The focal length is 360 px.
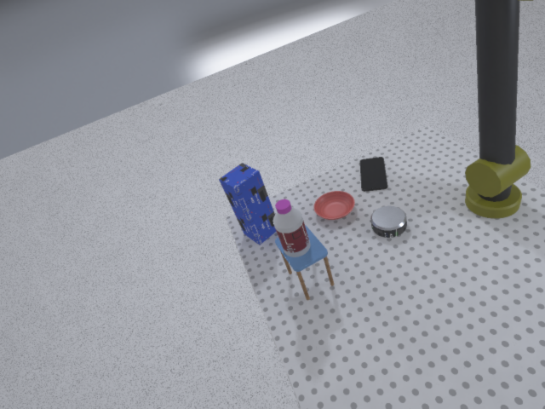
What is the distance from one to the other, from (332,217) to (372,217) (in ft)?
0.39

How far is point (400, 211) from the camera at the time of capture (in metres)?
0.88

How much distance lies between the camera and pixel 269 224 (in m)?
0.96

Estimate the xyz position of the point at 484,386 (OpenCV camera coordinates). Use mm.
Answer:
(352, 301, 586)

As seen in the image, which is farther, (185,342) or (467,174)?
(185,342)

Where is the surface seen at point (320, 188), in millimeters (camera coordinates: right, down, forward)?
(146, -48, 1080)

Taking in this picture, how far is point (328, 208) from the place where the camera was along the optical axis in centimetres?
100.0

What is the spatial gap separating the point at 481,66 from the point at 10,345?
2733 mm

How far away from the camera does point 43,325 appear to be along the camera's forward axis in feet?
7.30

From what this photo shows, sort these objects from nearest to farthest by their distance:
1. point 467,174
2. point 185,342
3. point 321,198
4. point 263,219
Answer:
point 467,174 → point 263,219 → point 321,198 → point 185,342

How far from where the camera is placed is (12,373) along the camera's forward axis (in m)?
2.01

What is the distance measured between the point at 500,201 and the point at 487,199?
0.085ft

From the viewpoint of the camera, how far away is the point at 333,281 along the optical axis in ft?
2.64

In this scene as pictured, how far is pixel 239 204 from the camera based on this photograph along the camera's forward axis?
34.98 inches

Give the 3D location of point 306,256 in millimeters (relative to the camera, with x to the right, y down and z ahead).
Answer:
(72, 109, 740)

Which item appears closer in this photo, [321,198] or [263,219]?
[263,219]

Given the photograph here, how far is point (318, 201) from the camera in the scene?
3.309ft

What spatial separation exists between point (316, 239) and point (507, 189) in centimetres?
45.1

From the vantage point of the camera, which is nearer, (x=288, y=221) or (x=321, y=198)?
(x=288, y=221)

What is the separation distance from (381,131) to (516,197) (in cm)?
209.6

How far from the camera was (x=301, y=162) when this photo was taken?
2795mm

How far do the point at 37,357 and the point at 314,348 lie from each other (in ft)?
6.72

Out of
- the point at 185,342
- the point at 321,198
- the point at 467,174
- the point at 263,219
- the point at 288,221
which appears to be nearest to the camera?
the point at 288,221
